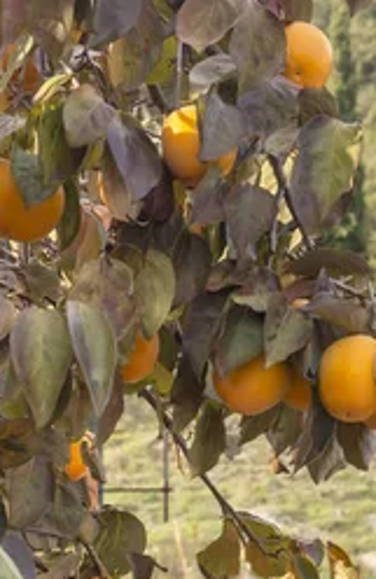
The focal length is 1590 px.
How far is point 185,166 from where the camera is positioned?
1217 millimetres

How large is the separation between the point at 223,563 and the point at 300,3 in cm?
55

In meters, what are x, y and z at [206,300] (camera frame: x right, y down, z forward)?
(0.01, 0.01, 1.22)

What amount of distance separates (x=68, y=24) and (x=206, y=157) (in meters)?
0.14

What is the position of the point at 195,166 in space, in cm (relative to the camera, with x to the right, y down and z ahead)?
(1, -9, 121)

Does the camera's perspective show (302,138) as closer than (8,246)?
Yes

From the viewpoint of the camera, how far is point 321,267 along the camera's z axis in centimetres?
121

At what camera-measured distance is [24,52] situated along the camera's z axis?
132 cm

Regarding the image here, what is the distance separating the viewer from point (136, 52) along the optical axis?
1215 mm

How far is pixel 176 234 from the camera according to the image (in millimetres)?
1260

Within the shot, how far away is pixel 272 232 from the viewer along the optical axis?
1206 millimetres

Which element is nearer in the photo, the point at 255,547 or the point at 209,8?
the point at 209,8

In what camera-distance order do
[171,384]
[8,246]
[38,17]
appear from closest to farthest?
[38,17] → [171,384] → [8,246]

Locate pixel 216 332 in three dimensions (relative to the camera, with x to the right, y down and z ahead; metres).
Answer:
(0.02, 0.03, 1.21)

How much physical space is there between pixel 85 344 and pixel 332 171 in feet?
0.82

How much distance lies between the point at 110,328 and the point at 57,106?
0.18 meters

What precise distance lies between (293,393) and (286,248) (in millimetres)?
146

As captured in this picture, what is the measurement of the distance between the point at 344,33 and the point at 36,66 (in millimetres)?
31906

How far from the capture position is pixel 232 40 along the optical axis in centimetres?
115

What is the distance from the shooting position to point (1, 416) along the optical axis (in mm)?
1283

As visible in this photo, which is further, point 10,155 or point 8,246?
point 8,246

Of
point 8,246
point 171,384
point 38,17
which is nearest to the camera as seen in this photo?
point 38,17

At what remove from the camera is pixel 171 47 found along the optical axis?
139 cm
